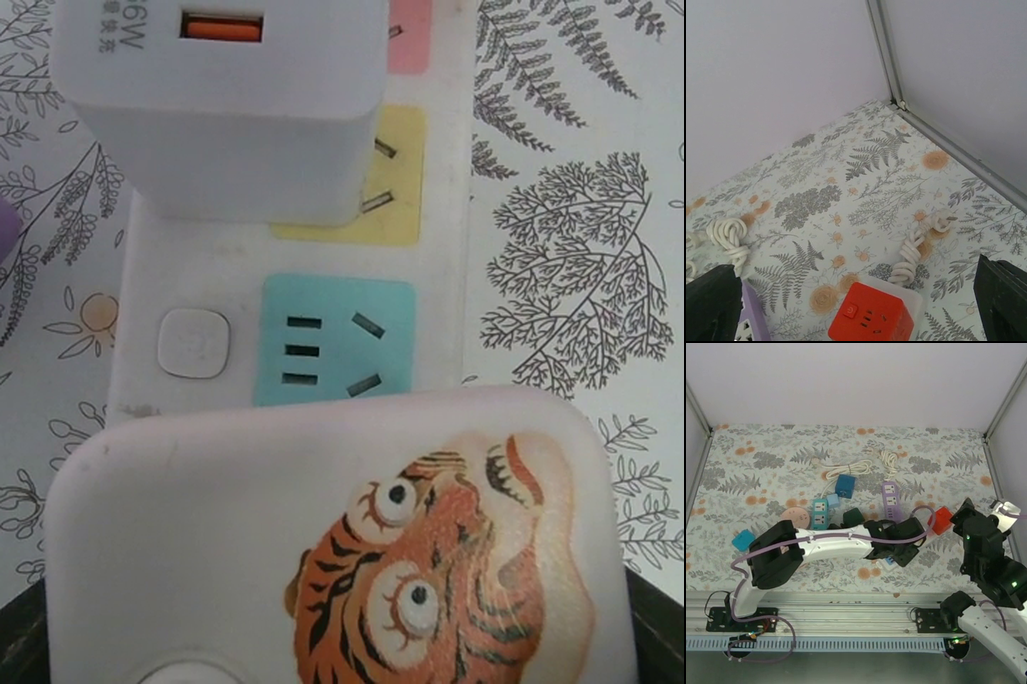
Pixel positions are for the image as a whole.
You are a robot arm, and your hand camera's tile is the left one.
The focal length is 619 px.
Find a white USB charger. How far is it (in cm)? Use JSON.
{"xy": [222, 98], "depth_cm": 9.1}
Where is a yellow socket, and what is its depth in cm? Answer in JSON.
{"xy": [401, 200], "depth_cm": 14.0}
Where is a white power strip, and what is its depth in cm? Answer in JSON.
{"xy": [194, 342], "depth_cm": 13.4}
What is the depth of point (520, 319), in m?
0.168
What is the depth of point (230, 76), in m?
0.091
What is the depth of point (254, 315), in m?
0.136
